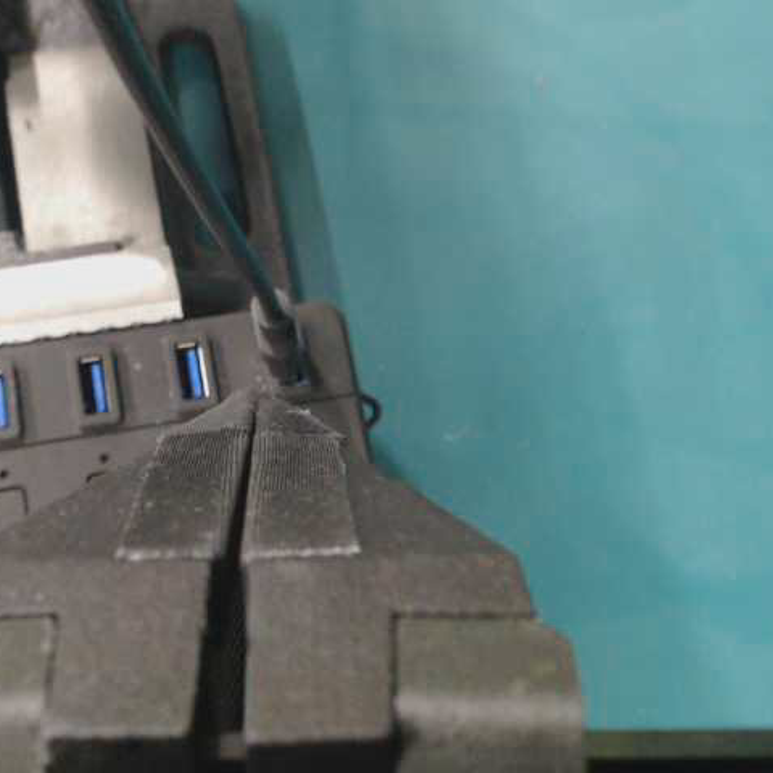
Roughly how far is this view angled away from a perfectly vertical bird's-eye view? 17 deg
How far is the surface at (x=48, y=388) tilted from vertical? 86 deg
